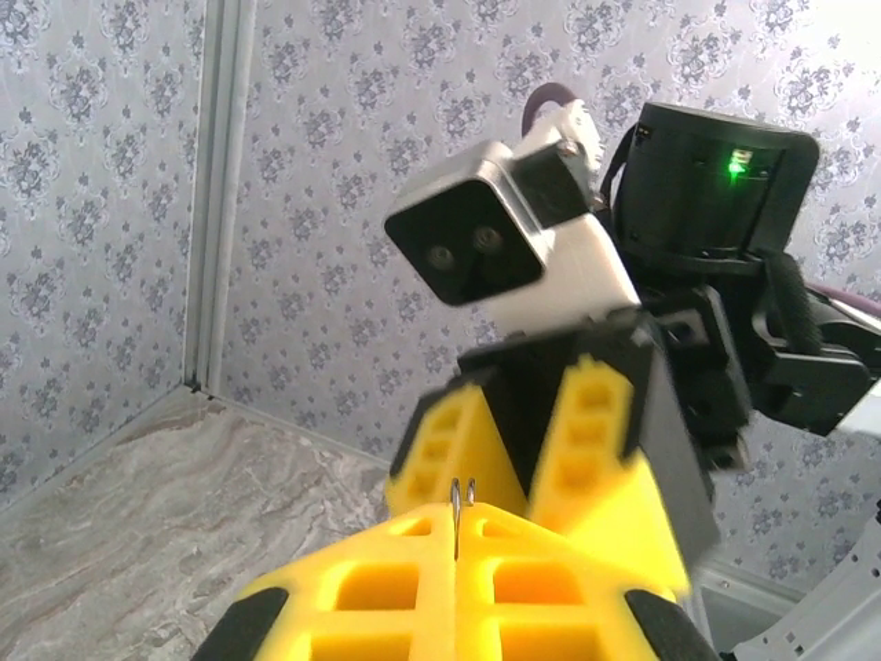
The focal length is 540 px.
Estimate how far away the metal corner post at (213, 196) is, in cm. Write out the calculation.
Actual span ≈ 5.4 cm
Endpoints: (193, 195), (235, 198)
Span in pixels = √((235 - 193)² + (198 - 195)²) = 42 px
Depth = focal length · actual span / span in pixels = 540 · 5.4 / 42 = 69.4 cm
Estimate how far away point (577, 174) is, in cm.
15.0
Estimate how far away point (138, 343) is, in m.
0.725
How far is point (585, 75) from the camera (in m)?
0.598
